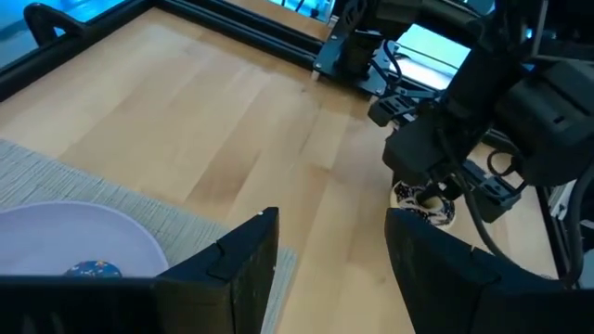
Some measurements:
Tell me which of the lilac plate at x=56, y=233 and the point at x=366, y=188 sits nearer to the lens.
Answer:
lilac plate at x=56, y=233
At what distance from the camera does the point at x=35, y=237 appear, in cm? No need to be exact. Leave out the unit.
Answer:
26
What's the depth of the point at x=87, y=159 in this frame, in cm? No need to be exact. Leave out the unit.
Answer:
33
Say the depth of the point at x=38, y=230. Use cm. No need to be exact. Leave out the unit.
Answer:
26
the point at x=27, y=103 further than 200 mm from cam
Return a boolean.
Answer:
True
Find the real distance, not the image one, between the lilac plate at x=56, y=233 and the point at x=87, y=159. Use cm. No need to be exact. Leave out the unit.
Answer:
9
